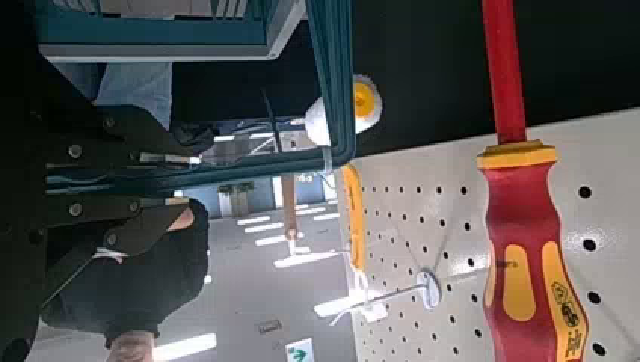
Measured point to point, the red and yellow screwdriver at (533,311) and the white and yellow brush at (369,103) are 0.19 m apart.
